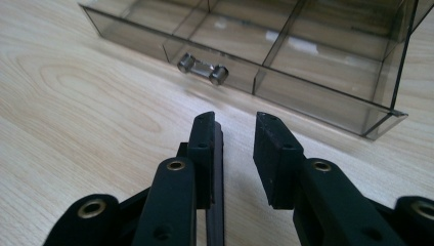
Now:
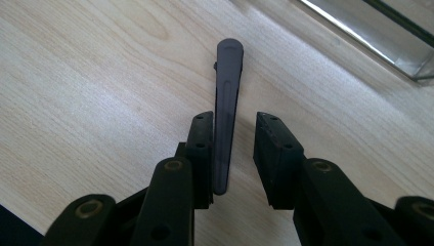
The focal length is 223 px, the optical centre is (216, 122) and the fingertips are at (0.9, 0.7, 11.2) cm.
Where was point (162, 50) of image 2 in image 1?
[155, 140]
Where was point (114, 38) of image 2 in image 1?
[116, 136]
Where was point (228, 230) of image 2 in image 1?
out of view
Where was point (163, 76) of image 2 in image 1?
[155, 160]
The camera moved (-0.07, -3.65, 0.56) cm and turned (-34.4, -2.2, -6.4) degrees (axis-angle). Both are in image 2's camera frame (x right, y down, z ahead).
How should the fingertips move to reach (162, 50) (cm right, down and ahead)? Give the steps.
Same point in image 1: (155, 140)
Lens distortion: small
With the camera's turn undone = (155, 140) rotated by (34.4, 2.2, 6.4) degrees = (162, -13)
Shift in y = -13 − 50 = -63 px
Pixels from centre = -13 − 122 = -135 px
Depth = (focal length × move down − pixels from centre × move ahead) ÷ shift = (223 × (-3.65) − (-135) × 0.56) ÷ (-63) = (-813.95 − (-75.6)) ÷ (-63) = -738.35 ÷ (-63) = 11.7 cm
Right of the camera = (x − centre x) × depth ÷ focal length = (162 − 216) × 11.7 ÷ 223 = -2.8 cm
Down from the camera = (y − centre y) × depth ÷ focal length = (50 − 122) × 11.7 ÷ 223 = -3.8 cm
Offset = (right, down, depth) − fingertips = (-2.8, -3.8, 11.7) − (0.9, 0.7, 11.2) = (-3.7, -4.5, 0.5) cm
Would closing now pinch that exact spot? no
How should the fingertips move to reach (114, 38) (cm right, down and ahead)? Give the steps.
Same point in image 1: (116, 136)
Lens distortion: small
With the camera's turn undone = (116, 136) rotated by (34.4, 2.2, 6.4) degrees = (117, -23)
Shift in y = -23 − 38 = -61 px
Pixels from centre = -23 − 122 = -145 px
Depth = (focal length × move down − pixels from centre × move ahead) ÷ shift = (223 × (-3.65) − (-145) × 0.56) ÷ (-61) = (-813.95 − (-81.2)) ÷ (-61) = -732.75 ÷ (-61) = 12.0 cm
Right of the camera = (x − centre x) × depth ÷ focal length = (114 − 216) × 12.0 ÷ 223 = -5.5 cm
Down from the camera = (y − centre y) × depth ÷ focal length = (38 − 122) × 12.0 ÷ 223 = -4.5 cm
Offset = (right, down, depth) − fingertips = (-5.5, -4.5, 12.0) − (0.9, 0.7, 11.2) = (-6.4, -5.2, 0.8) cm
Would closing now pinch that exact spot? no
